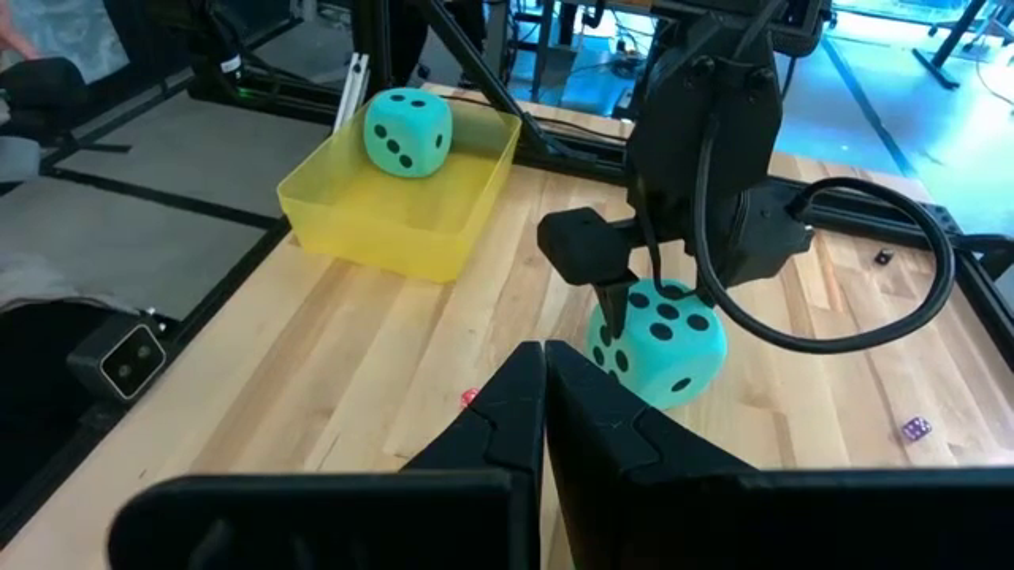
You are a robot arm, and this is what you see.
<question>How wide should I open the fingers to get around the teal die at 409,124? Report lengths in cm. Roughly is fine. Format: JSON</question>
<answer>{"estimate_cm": 10}</answer>
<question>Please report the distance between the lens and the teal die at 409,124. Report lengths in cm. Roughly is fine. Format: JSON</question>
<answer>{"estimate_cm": 57}</answer>
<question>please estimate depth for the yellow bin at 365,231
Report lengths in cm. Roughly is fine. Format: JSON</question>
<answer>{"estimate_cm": 47}</answer>
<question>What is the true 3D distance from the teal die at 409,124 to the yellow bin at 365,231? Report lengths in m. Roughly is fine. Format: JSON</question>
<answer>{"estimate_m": 0.16}</answer>
